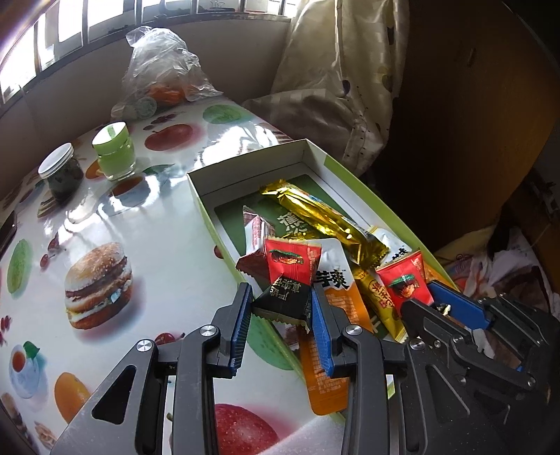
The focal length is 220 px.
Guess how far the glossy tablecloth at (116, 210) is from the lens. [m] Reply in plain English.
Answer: In camera coordinates, the glossy tablecloth at (116, 210) has a depth of 0.195 metres.
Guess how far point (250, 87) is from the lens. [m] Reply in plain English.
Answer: In camera coordinates, point (250, 87) has a depth of 0.535 metres.
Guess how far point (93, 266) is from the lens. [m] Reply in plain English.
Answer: In camera coordinates, point (93, 266) has a depth of 0.154 metres.
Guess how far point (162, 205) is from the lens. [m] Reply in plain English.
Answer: In camera coordinates, point (162, 205) has a depth of 0.205 metres.
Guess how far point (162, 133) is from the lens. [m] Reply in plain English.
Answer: In camera coordinates, point (162, 133) has a depth of 0.290 metres.
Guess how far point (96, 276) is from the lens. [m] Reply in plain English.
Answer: In camera coordinates, point (96, 276) has a depth of 0.149 metres.
